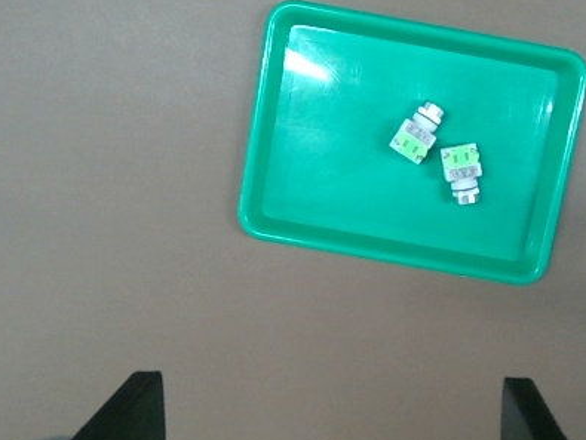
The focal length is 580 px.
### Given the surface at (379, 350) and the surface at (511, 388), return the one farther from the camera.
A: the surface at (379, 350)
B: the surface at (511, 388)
A

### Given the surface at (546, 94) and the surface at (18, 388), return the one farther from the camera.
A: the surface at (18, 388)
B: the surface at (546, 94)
A

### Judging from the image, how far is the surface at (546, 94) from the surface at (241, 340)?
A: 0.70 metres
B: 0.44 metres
B

